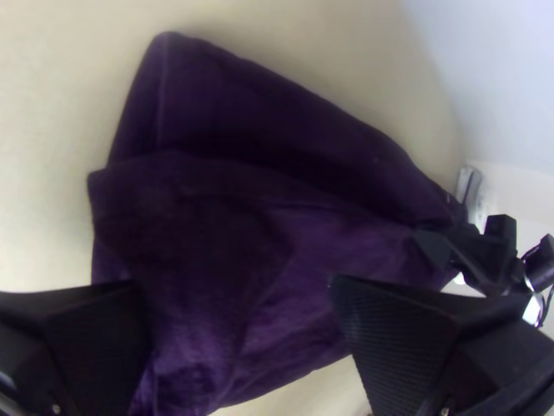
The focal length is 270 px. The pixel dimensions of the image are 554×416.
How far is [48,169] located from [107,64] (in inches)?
1.64

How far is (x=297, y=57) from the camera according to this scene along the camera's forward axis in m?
0.120

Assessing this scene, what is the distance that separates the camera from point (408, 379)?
0.187ft

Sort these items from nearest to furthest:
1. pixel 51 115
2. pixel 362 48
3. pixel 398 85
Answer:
pixel 51 115 < pixel 362 48 < pixel 398 85

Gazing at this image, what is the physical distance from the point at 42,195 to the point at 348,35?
0.186 m

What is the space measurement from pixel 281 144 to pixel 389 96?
118 mm

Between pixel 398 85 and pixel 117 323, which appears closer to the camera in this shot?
pixel 117 323

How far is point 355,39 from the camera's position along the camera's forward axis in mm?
148

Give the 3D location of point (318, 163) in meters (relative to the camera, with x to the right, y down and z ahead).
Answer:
(0.023, -0.024, 0.142)

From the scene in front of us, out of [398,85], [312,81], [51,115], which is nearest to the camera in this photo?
[51,115]

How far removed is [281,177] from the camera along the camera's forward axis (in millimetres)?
130

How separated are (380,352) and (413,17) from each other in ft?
1.044

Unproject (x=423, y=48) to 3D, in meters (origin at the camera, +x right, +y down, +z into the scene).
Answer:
(0.173, -0.181, 0.229)

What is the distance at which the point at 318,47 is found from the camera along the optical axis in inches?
5.06

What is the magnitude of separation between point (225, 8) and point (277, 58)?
0.035m

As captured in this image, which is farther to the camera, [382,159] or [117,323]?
[382,159]

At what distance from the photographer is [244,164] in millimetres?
119

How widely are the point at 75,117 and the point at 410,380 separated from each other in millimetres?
132

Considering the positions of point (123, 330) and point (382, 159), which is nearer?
point (123, 330)

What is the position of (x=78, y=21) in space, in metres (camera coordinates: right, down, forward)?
(-0.068, -0.068, 0.056)

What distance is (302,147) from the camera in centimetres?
13.4

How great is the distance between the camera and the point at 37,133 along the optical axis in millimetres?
58

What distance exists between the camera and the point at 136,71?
0.251 ft
